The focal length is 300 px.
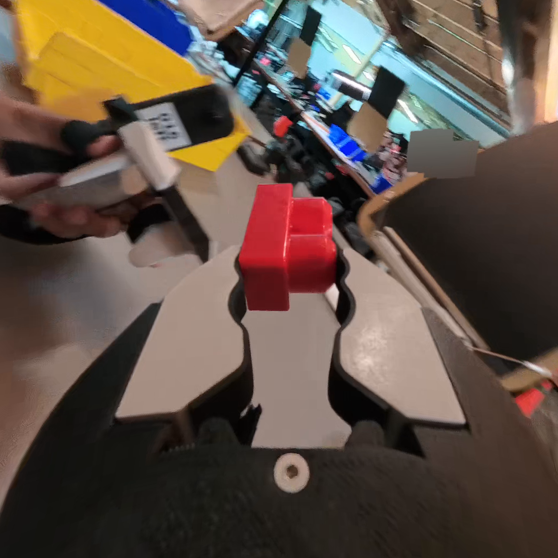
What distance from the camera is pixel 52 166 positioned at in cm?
20.1

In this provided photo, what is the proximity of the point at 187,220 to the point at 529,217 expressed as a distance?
1.480ft

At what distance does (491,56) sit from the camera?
4637mm

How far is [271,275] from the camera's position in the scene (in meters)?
0.118

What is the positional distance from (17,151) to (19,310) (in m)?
0.109

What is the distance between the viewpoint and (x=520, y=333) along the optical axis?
1.155 ft

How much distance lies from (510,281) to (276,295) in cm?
38.9

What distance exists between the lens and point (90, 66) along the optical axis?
351 millimetres

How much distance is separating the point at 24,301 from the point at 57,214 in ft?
0.231

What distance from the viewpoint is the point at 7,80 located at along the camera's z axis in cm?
37.4

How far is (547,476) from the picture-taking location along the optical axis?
53mm

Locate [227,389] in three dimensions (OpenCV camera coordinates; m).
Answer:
(-0.012, 0.025, 0.071)

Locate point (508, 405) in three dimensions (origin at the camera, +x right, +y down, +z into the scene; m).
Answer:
(0.051, 0.028, 0.065)

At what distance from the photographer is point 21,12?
0.406m

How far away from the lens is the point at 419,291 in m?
0.407

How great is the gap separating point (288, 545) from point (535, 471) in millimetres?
47

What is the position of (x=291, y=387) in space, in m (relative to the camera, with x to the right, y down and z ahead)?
(0.015, 0.121, 0.338)

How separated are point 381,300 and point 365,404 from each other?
3.7cm
